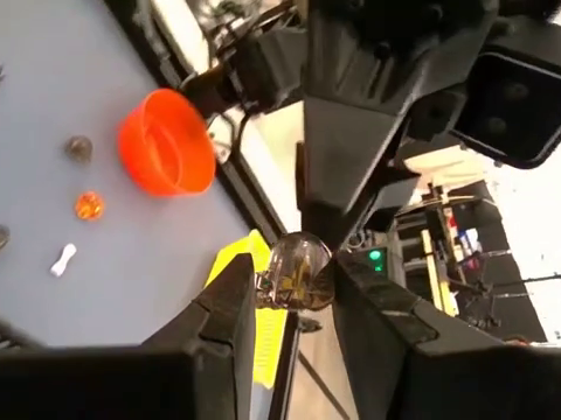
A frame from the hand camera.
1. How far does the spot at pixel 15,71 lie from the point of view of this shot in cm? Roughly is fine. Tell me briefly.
The spot at pixel 15,71 sits about 29cm away.
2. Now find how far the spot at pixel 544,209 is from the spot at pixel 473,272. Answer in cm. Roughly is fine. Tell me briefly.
About 88cm apart.
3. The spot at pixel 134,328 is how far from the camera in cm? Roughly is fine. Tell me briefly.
About 34cm.
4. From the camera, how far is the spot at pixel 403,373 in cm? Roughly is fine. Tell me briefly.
Depth: 6cm.
